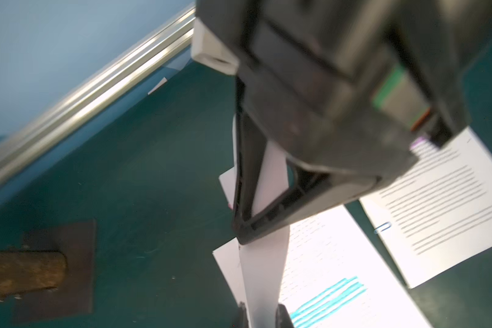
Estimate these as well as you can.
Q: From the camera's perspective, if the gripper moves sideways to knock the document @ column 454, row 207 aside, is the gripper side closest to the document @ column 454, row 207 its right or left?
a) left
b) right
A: b
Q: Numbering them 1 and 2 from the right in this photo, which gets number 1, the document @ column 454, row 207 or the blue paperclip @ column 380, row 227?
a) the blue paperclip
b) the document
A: b
